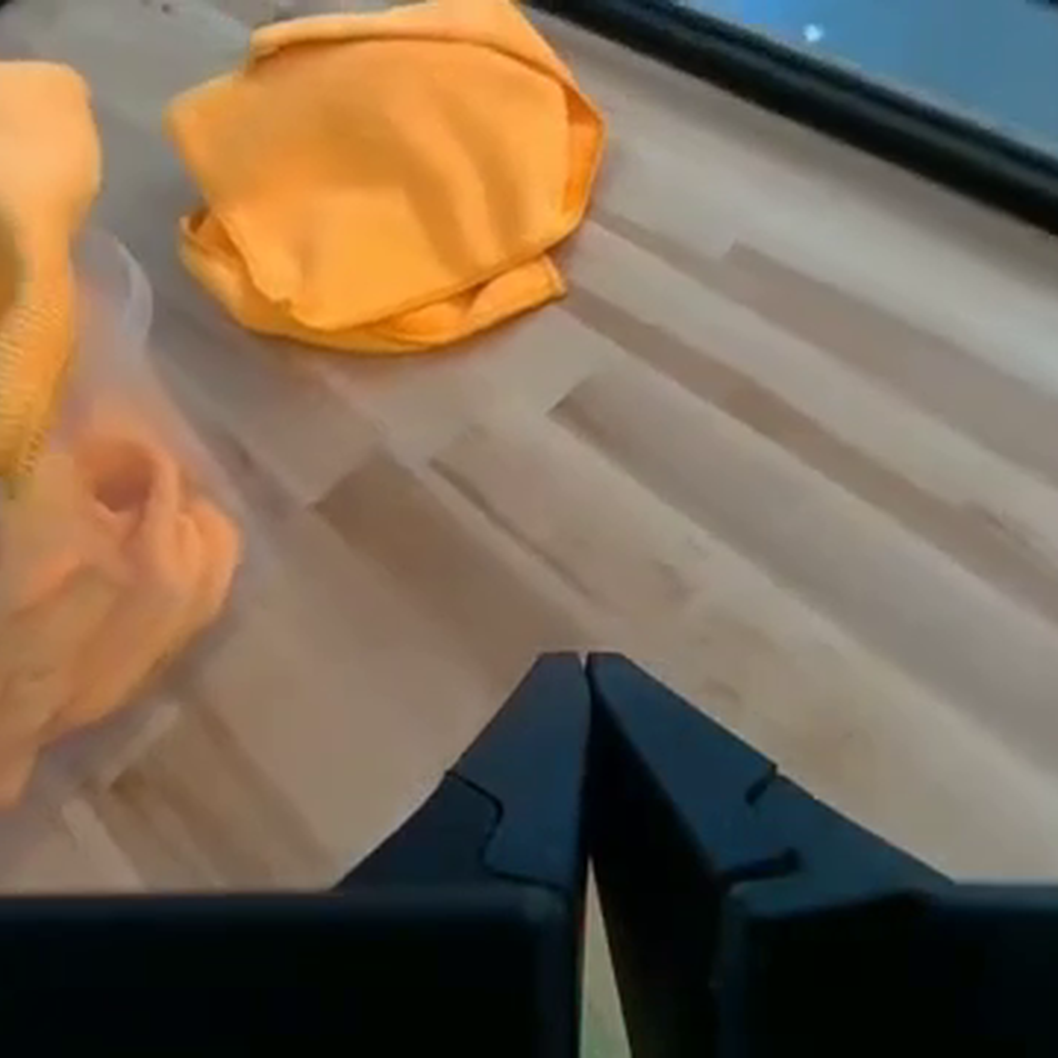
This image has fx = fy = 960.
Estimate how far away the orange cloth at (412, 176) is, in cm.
43.9
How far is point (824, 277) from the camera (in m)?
0.387
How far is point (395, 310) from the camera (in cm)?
40.4
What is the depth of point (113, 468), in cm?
29.6
